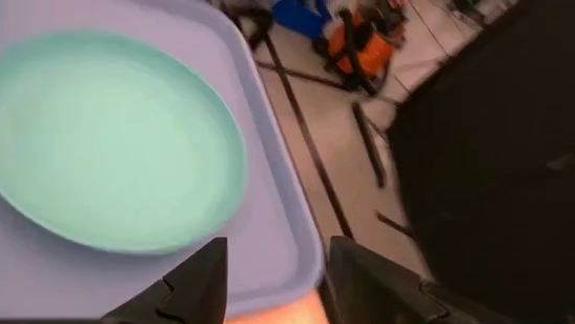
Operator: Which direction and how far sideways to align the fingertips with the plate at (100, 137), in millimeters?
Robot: 152 mm left
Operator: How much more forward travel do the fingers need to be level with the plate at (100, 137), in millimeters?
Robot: 232 mm
